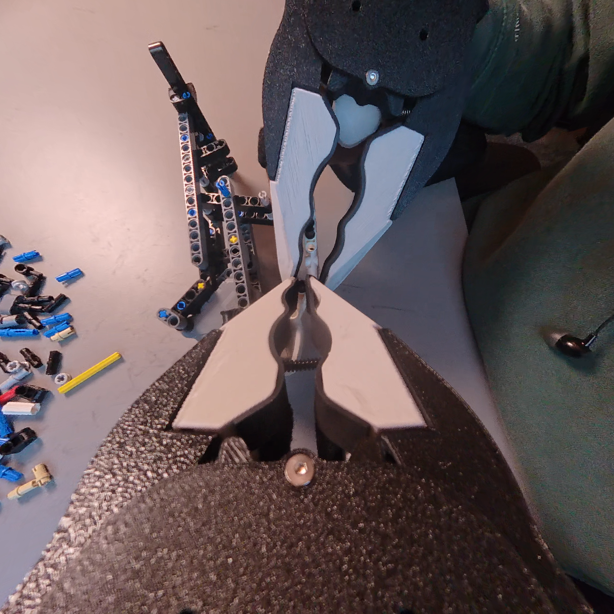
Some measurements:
Prompt: Please verify whether the lens is less than 30 centimetres from point (15, 386).
Response: yes

Prompt: Does point (562, 402) lie beyond 31 centimetres of the camera?
Response: no

Prompt: If you measured straight from point (544, 309) to point (607, 341) with a ruler, what would you get? Answer in a sentence.
Response: As the crow flies, point (544, 309) to point (607, 341) is 3.4 centimetres.

Prompt: Which is nearer in depth, point (607, 341) or point (451, 215)? Answer in a sentence.
Response: Checking point (607, 341) against point (451, 215), the one with less depth is point (607, 341).

Prompt: Checking: how far is point (305, 37) from my camera right now? Answer in a sentence.
Response: By my estimate, point (305, 37) is 11.1 centimetres from the camera.

Prompt: Given point (240, 476) and point (544, 309), return the one farther from the camera. Answer in a sentence.
Response: Of point (240, 476) and point (544, 309), the camera is farther from point (544, 309).

Prompt: distance between point (240, 476) and point (305, 37)? Answer in a sentence.
Response: The distance from point (240, 476) to point (305, 37) is 16.2 centimetres.

Prompt: Could you tell me how far apart point (562, 402) and point (451, 215) really are? Answer in a sentence.
Response: The estimated distance from point (451, 215) to point (562, 402) is 18.2 centimetres.

